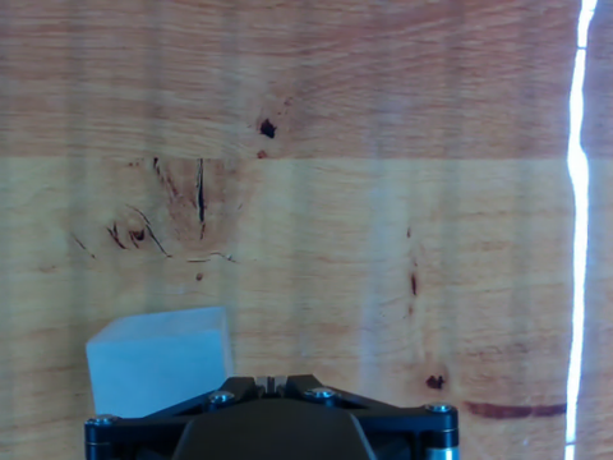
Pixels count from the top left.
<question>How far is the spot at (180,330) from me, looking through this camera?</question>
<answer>~25 centimeters</answer>
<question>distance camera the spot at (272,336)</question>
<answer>~31 centimeters</answer>
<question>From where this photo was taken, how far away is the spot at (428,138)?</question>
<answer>~32 centimeters</answer>
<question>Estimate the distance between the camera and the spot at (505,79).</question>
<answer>~32 centimeters</answer>
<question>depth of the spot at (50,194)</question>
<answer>~30 centimeters</answer>
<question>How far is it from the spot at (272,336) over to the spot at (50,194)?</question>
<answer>~14 centimeters</answer>
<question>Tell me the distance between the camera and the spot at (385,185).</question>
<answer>~32 centimeters</answer>
